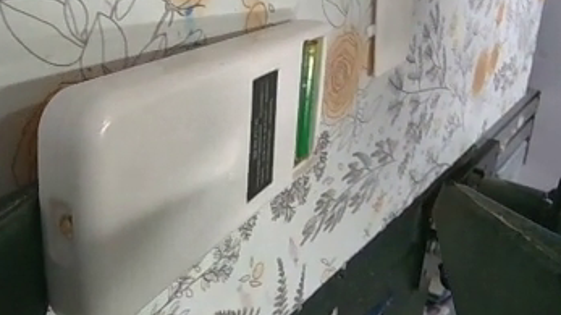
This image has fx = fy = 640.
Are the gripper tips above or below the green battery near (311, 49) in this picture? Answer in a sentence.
The gripper tips appear below the green battery near (311, 49) in the picture.
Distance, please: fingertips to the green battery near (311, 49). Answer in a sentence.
Measured at the fingertips, my distance to the green battery is 6.9 cm.
